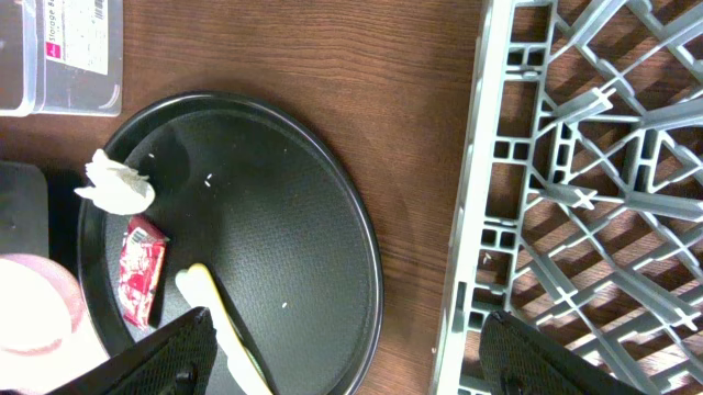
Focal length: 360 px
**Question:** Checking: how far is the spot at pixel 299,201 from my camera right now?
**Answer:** Its depth is about 13.3 in.

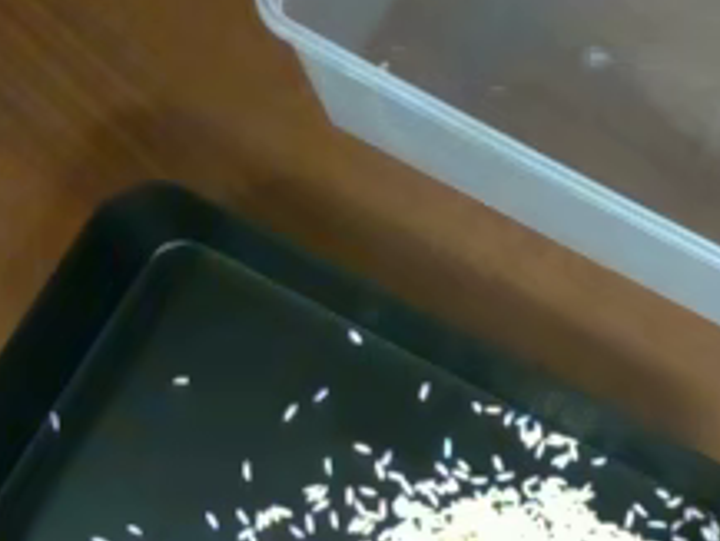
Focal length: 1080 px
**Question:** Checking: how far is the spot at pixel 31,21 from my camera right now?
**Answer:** Its depth is about 19.2 in.

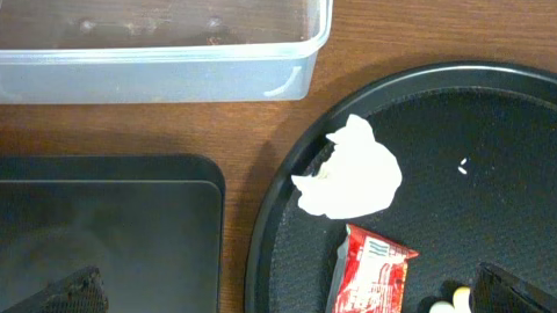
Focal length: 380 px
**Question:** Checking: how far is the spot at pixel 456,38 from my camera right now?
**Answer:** Its depth is about 13.4 in.

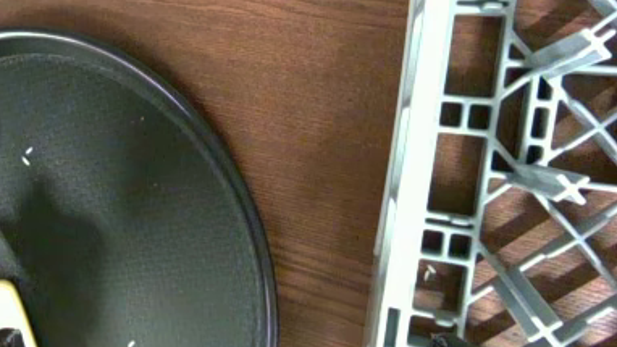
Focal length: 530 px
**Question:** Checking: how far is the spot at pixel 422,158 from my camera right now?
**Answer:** Its depth is about 8.0 in.

